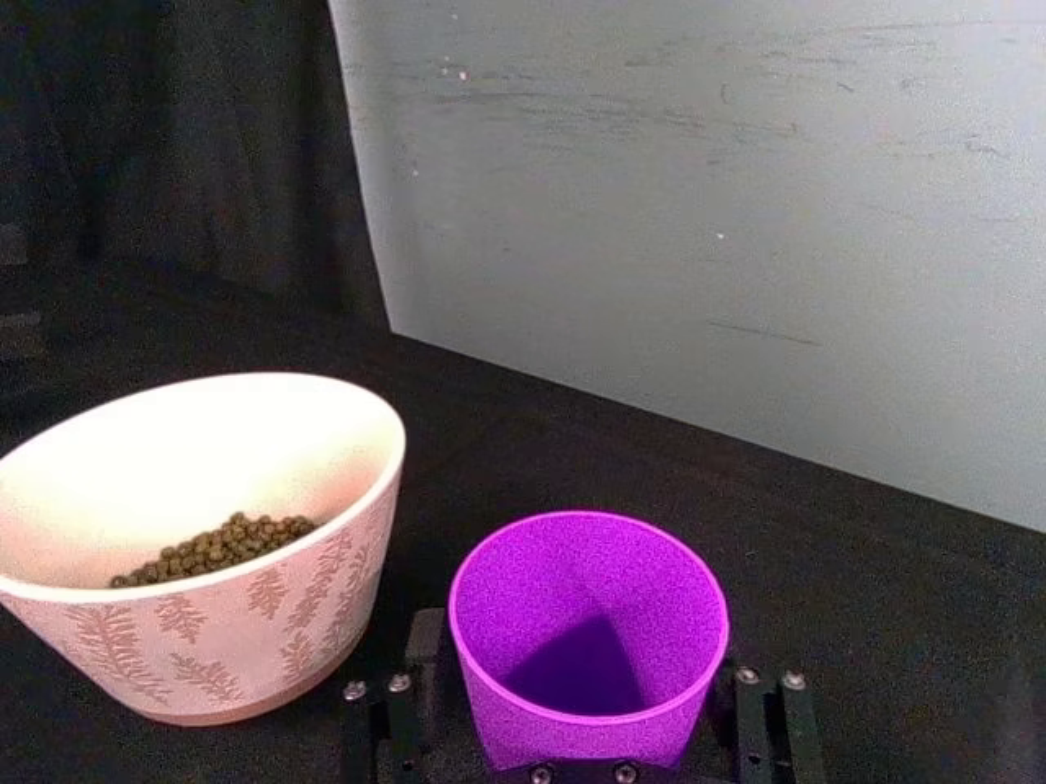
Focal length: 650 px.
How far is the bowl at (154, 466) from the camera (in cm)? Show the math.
Physical size ~ 13.1 cm
Edge pixels: (202, 379), (202, 724)
Size in the image = 724 - 379 = 345 px
Distance from the camera = focal length * physical size / size in the image = 650 * 13.1 / 345 = 24.7 cm
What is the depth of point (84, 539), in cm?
23.2
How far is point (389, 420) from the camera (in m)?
0.242
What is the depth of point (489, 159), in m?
0.764
